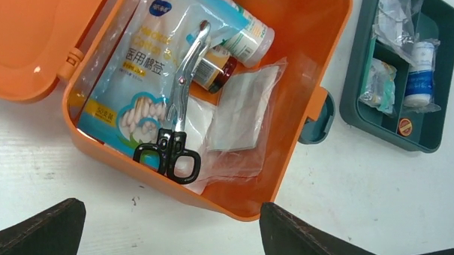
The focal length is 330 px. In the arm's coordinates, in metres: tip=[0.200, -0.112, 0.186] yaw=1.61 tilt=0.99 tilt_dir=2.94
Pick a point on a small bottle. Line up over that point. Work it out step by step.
Small bottle: pixel (217, 64)
Going straight down, the gripper lands at: (114, 196)
Gap right in the picture ≈ 0.087 m
Gap up in the picture ≈ 0.126 m
Picture right, in the arm's axes = (cos(yaw), sin(yaw)) = (cos(1.61), sin(1.61)) = (-0.039, 0.999)
Picture up, in the arm's axes = (-sin(yaw), cos(yaw)) = (-0.999, -0.039)
Move = gap right × picture right + gap up × picture up = 0.087 × (-0.039, 0.999) + 0.126 × (-0.999, -0.039) = (-0.129, 0.082) m
Target = tip + move = (0.200, -0.112) + (-0.129, 0.082) = (0.071, -0.030) m
Distance to move = √((-0.129)² + 0.082²) = 0.153 m
Lined up before moving (within 0.02 m)? 0.153 ≥ 0.02, so no
